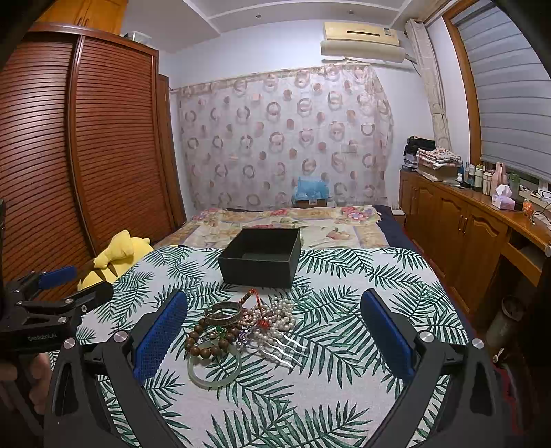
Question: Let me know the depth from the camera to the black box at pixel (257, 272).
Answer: Around 34.9 centimetres

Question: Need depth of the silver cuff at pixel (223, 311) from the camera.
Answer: Around 31.3 centimetres

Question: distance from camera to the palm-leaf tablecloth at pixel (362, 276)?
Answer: Around 35.6 centimetres

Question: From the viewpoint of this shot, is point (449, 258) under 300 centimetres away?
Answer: Yes

